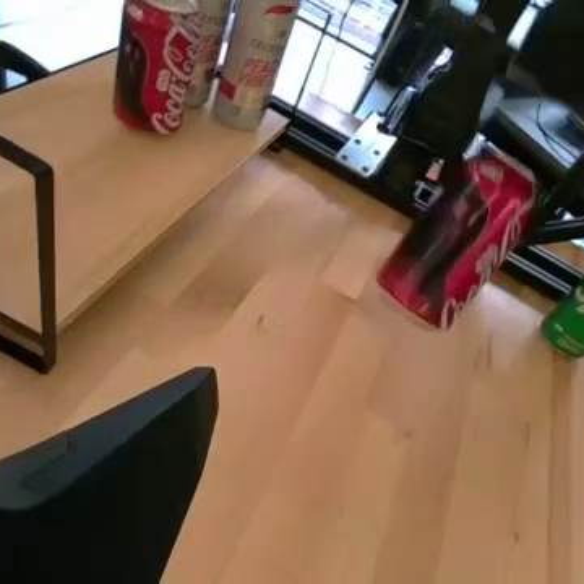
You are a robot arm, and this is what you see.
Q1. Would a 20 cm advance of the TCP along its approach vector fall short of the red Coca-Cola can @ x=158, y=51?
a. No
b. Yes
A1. b

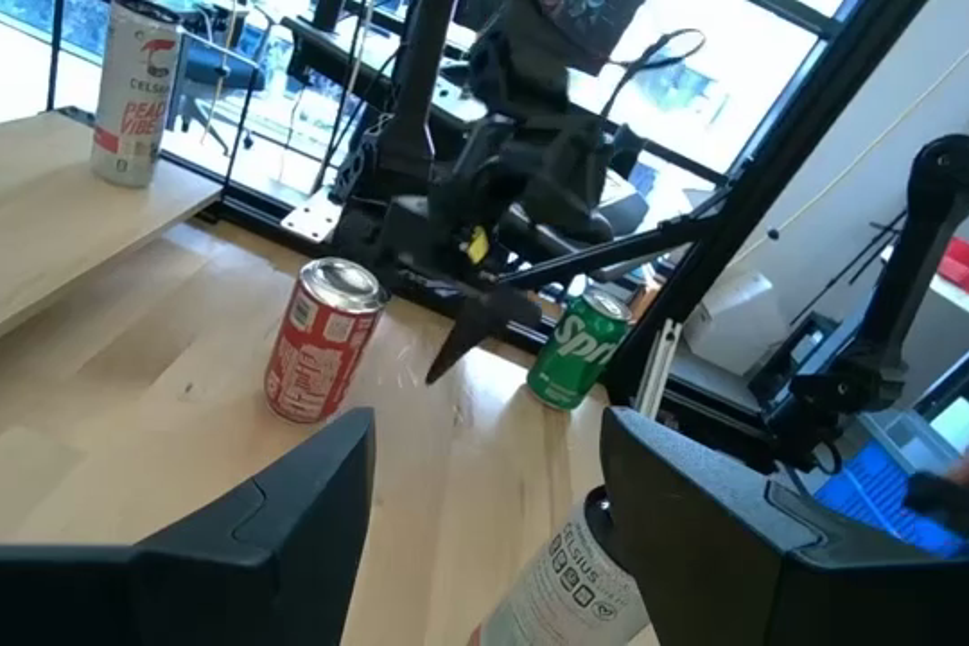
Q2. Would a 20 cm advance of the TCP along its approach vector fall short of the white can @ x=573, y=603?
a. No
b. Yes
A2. a

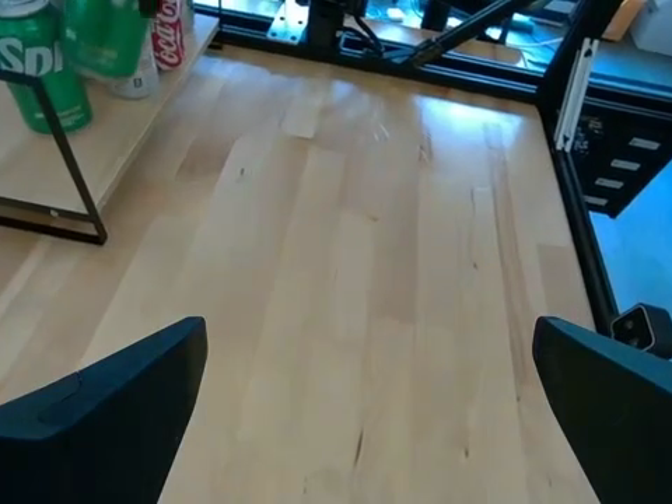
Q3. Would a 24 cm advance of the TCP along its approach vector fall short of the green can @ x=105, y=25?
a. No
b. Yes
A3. b

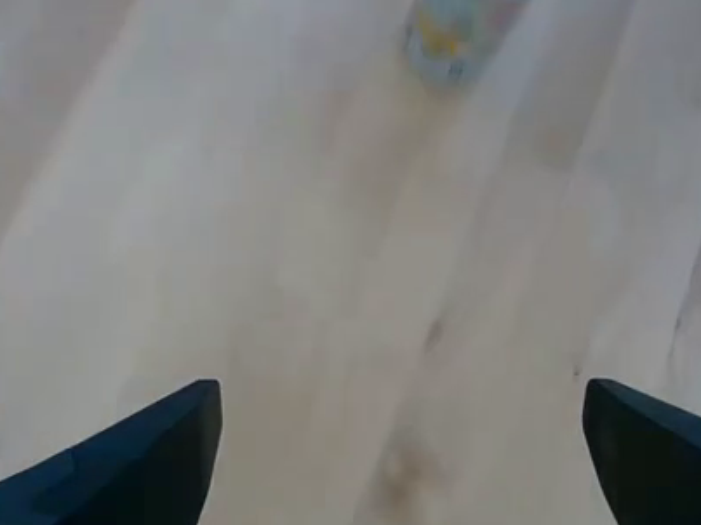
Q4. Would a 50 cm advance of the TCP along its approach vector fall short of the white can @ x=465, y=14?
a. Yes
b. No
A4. b

